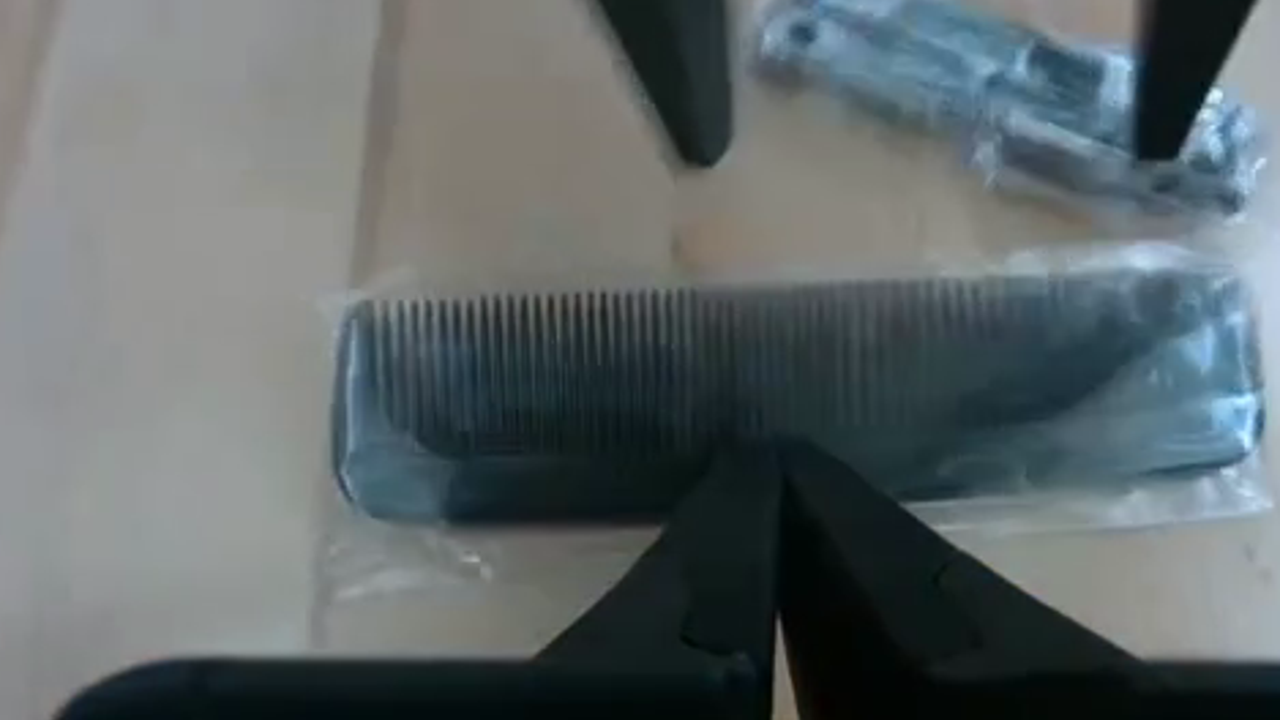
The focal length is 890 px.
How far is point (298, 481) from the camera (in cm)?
10.7
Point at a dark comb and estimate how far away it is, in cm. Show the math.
Position in the image: (806, 377)
Endpoints: (331, 420), (1259, 358)
Apparent span = sqrt((1259 - 331)**2 + (420 - 358)**2) = 930 px
Actual span ~ 13.4 cm
Depth = focal length * actual span / apparent span = 890 * 13.4 / 930 = 12.8 cm
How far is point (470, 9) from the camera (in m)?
0.136
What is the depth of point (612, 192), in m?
0.129
